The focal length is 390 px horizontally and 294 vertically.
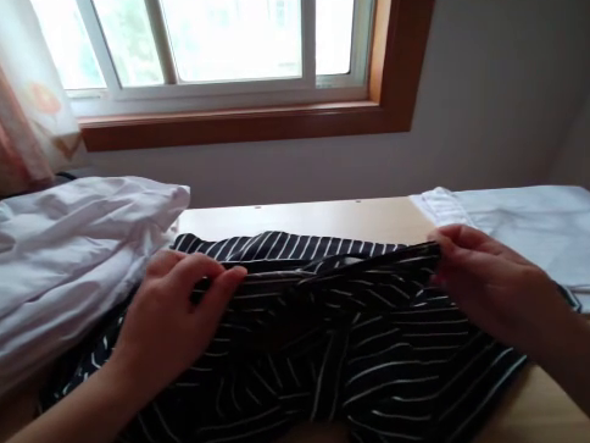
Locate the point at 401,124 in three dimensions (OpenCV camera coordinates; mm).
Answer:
(305, -370, 1178)

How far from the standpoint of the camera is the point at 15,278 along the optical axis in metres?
0.33

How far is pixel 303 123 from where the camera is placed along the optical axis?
3.781 ft

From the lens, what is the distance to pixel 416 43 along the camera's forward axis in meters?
1.05

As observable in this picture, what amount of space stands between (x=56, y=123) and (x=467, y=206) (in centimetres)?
98.4

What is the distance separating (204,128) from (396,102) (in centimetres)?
54.4

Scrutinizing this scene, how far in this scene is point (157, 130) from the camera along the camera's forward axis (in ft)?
3.53

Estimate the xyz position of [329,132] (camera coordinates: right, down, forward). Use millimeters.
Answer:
(100, -344, 1180)

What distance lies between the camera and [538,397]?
305 millimetres

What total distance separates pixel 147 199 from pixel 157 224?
6.3 cm

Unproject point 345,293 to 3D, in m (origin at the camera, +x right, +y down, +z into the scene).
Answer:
(0.038, 0.072, 0.289)

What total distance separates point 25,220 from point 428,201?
57.2 centimetres

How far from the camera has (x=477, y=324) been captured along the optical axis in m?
0.29

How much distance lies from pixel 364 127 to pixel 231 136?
0.38 meters

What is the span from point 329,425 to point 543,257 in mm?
407

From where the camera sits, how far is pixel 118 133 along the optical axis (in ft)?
3.50

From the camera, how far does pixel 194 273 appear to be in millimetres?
277

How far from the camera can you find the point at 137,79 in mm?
1749
